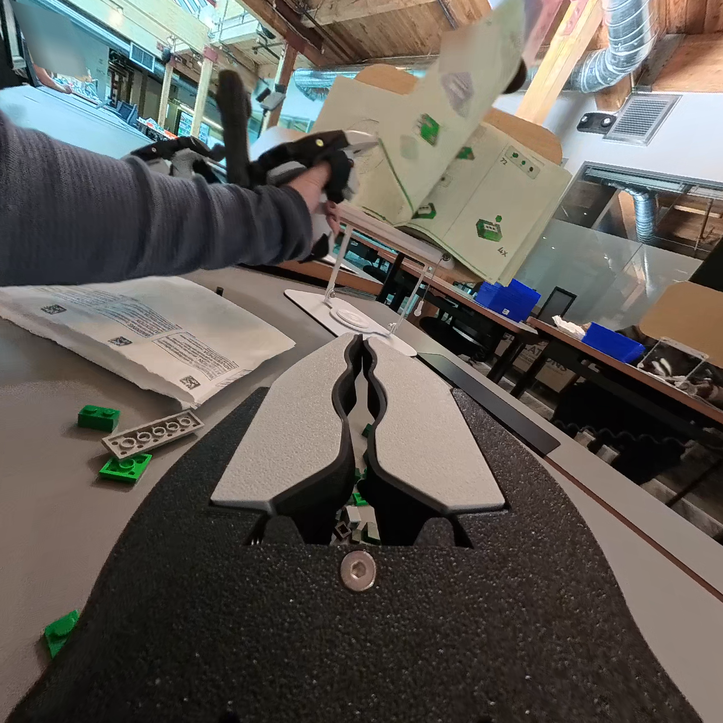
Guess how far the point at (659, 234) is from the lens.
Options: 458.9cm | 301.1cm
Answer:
301.1cm
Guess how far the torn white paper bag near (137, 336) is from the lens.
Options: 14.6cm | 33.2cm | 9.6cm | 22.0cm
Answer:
22.0cm
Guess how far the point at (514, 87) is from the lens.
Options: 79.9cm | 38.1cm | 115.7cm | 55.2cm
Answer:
55.2cm
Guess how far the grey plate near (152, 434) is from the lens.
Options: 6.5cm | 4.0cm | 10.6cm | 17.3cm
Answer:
17.3cm
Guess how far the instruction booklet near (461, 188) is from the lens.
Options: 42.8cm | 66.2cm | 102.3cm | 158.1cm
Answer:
42.8cm
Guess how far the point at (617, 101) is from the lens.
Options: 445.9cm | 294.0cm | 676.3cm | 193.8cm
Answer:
294.0cm
